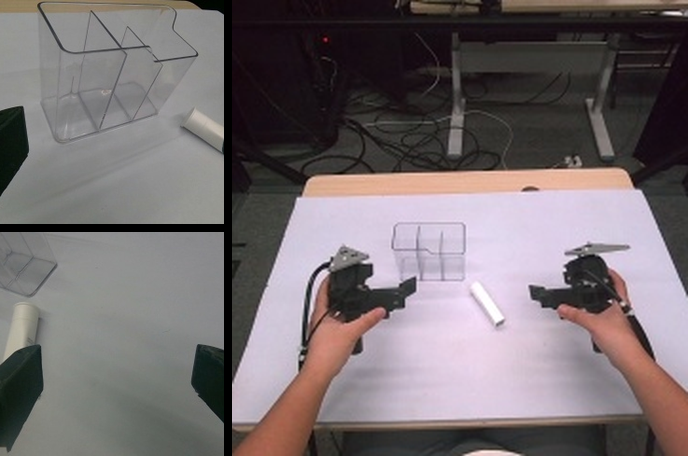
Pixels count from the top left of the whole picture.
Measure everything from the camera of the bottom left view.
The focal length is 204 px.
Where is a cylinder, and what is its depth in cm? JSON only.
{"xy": [22, 328], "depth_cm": 18.6}
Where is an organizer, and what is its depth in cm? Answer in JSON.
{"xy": [1, 263], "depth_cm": 19.2}
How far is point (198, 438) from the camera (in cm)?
13.3
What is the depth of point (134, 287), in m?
0.207
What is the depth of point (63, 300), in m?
0.219
